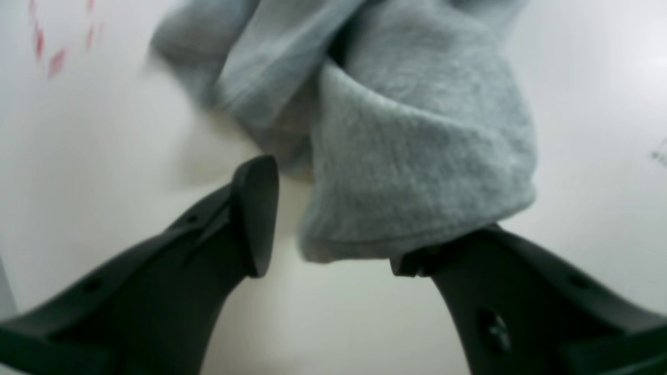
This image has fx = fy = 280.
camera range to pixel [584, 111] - 16.9 centimeters
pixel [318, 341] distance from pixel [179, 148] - 17.6 centimeters
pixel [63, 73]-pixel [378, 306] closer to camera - pixel [378, 306]
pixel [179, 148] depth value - 21.3 centimeters
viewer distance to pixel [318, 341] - 20.2 centimeters
